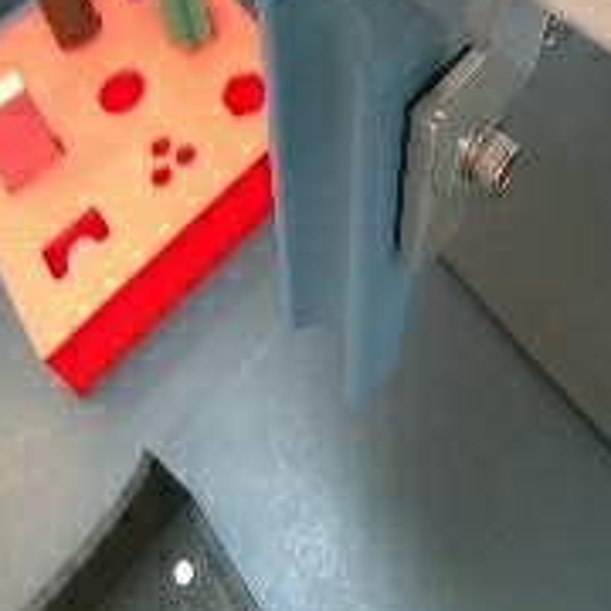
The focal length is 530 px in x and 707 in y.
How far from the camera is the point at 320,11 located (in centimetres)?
11.8

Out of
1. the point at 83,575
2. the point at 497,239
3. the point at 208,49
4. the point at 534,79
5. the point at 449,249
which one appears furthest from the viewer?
the point at 208,49

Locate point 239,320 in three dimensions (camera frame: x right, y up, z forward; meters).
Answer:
(-0.047, -0.008, 0.383)

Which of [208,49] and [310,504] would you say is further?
[208,49]

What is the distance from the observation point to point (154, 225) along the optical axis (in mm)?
356

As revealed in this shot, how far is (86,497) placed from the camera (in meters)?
0.351

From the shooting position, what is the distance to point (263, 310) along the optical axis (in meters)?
0.383

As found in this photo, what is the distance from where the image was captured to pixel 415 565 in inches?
12.30

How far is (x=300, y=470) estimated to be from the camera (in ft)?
1.116

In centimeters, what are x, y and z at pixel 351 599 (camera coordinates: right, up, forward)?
(2.7, -12.8, 31.1)

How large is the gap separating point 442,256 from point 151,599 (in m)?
0.249

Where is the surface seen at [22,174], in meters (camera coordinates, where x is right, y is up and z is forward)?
(-0.196, 0.068, 0.376)

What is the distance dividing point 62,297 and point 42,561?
123 mm

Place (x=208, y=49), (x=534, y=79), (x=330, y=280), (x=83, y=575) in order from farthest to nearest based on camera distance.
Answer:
1. (x=208, y=49)
2. (x=534, y=79)
3. (x=83, y=575)
4. (x=330, y=280)

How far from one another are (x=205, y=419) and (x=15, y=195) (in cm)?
17.9

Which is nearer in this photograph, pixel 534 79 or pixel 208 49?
pixel 534 79

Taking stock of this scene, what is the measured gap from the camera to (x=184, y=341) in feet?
1.252

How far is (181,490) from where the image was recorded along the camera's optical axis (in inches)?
12.58

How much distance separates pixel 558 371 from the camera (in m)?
0.329

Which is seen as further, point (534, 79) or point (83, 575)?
point (534, 79)

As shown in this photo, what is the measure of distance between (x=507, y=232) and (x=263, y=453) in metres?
0.193

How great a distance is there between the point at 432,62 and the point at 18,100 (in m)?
0.323

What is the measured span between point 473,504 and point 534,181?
0.511ft
